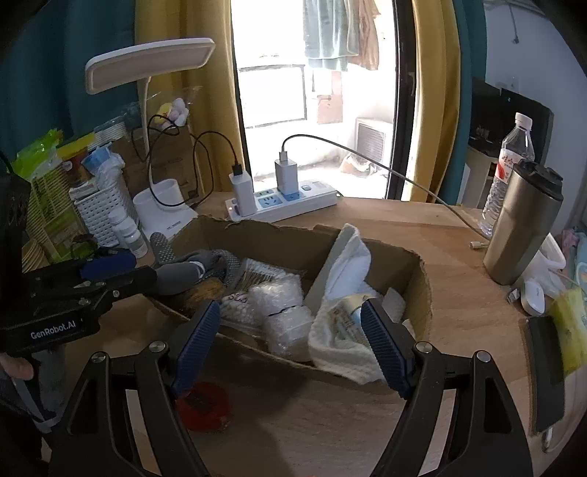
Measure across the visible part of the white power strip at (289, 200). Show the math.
True span ~ 18.5 cm
Endpoints: (229, 216), (334, 189)
Apparent span = sqrt((334 - 229)**2 + (216 - 189)**2) = 108 px
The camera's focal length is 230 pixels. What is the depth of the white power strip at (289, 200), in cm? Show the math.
Depth = focal length * true span / apparent span = 230 * 18.5 / 108 = 39.4 cm
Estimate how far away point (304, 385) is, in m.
0.172
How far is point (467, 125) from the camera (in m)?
0.644
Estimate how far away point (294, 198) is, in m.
0.369
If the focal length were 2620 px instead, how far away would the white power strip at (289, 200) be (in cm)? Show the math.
Depth = focal length * true span / apparent span = 2620 * 18.5 / 108 = 448.8 cm
